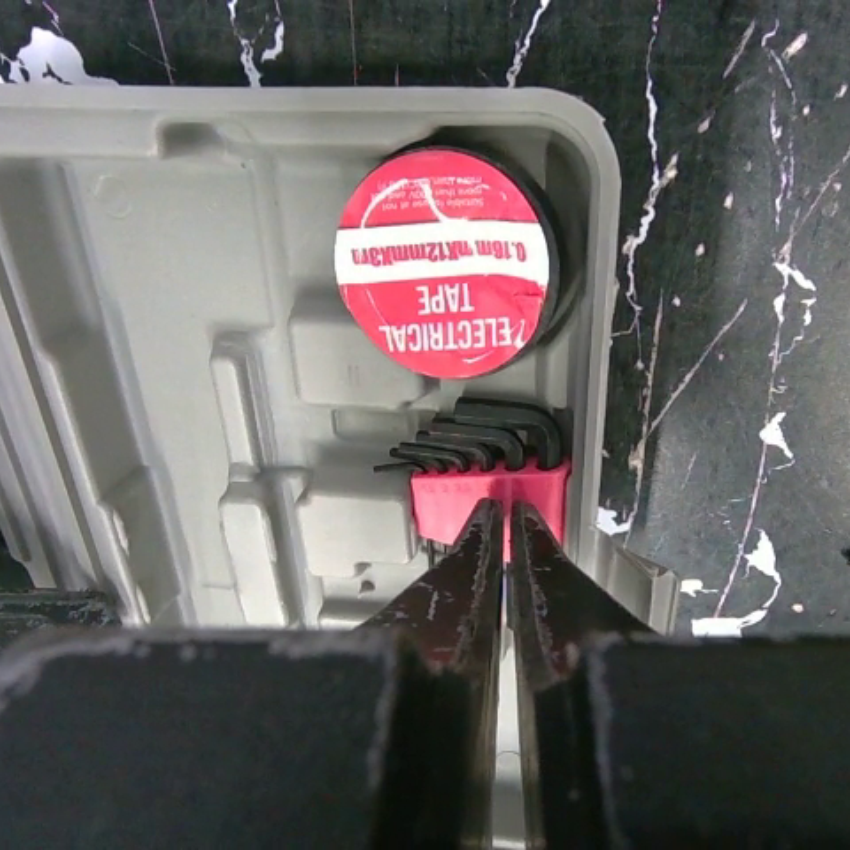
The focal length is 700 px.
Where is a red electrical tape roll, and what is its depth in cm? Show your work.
Location: (443, 262)
Edges: (445, 147), (445, 378)
Size in the image = 378 − 147 = 231 px
True size ≈ 4.1 cm
Depth = focal length × true size / size in the image = 700 × 4.1 / 231 = 12.4 cm
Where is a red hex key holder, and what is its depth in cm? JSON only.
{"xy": [459, 487], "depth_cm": 15.0}
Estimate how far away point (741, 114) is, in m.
0.13
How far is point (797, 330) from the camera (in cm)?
14.5
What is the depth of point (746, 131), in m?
0.13
